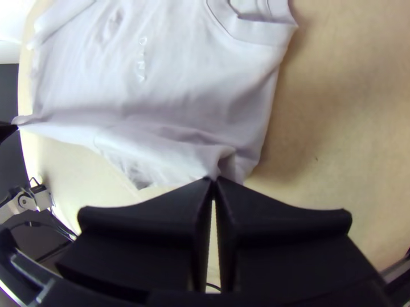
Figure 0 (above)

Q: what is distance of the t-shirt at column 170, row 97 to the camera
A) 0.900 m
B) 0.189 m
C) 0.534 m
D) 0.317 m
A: B
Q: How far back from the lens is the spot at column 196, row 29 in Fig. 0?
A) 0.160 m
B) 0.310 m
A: A
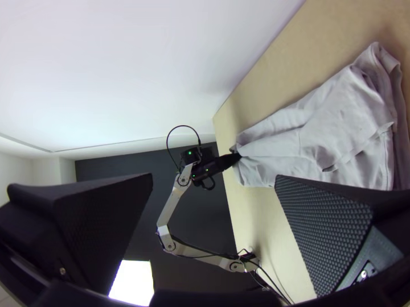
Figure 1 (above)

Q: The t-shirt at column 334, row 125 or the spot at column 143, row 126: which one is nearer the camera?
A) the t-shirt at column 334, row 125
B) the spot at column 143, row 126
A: A
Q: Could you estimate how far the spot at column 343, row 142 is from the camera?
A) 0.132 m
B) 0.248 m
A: B
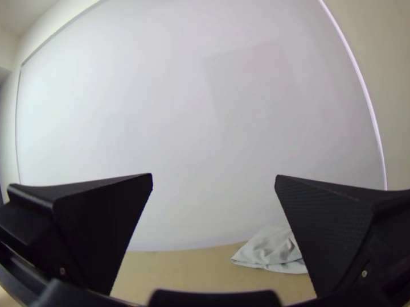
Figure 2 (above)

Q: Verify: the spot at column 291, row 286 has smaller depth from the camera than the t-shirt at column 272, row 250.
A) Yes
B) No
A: A
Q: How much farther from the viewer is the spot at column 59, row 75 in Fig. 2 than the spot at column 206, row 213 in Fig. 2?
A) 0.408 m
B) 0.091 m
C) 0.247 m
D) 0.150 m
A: D
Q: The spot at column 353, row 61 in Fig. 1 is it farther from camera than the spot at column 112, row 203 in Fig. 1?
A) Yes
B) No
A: A
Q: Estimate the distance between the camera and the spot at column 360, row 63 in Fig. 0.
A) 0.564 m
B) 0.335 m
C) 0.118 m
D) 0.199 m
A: C
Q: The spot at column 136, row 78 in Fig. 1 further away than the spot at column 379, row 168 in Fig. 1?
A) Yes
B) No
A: A
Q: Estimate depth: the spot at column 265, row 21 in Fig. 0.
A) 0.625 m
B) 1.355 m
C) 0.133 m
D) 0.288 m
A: C
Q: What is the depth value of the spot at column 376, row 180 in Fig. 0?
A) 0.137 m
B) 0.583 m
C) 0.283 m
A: A
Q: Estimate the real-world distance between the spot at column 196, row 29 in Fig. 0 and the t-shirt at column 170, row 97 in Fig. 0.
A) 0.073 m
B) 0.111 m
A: A
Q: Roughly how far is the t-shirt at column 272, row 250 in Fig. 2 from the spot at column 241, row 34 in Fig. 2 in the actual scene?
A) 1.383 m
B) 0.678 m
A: B
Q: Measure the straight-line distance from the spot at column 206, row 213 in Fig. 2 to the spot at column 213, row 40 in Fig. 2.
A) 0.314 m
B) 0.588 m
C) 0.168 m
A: B
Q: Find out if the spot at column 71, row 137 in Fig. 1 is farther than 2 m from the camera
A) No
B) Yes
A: A
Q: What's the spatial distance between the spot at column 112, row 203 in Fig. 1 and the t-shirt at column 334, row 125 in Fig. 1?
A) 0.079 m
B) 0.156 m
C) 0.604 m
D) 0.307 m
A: D
